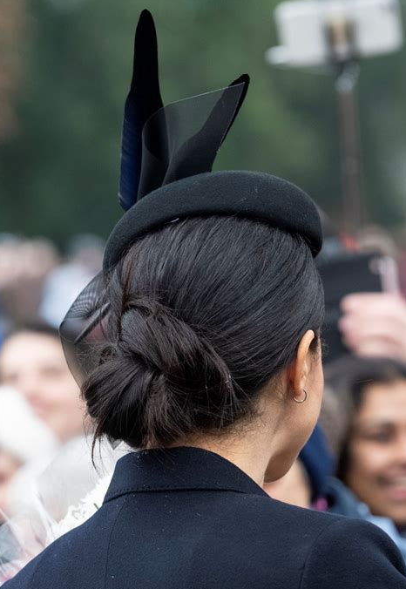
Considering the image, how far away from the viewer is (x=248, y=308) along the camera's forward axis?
2.19 m

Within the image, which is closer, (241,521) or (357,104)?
(241,521)

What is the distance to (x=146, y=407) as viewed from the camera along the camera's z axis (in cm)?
218

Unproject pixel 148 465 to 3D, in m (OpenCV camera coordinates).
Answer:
(-0.06, 0.20, 2.27)

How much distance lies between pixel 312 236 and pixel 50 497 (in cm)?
76

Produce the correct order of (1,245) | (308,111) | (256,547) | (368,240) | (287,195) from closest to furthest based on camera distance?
(256,547)
(287,195)
(368,240)
(1,245)
(308,111)

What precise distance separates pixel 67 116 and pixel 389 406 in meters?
35.5

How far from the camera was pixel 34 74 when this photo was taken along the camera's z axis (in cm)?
4166

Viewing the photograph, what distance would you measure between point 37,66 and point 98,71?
1.32 m

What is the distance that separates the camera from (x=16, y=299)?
1198cm

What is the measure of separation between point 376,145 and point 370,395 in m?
44.1

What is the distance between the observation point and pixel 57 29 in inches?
1677

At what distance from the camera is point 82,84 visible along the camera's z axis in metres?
41.9

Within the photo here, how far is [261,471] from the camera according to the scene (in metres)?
2.34

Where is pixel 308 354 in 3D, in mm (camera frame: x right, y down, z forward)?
(125, 71, 2336)

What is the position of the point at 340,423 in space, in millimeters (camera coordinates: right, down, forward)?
(399, 374, 5738)

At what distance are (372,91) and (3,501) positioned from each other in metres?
45.2

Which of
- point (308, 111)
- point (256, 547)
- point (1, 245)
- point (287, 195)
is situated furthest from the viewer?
point (308, 111)

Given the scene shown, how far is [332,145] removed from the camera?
47656 mm

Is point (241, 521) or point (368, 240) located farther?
point (368, 240)

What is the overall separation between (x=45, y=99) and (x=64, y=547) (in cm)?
3932

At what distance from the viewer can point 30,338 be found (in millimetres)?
6969

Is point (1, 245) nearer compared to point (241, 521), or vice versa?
point (241, 521)
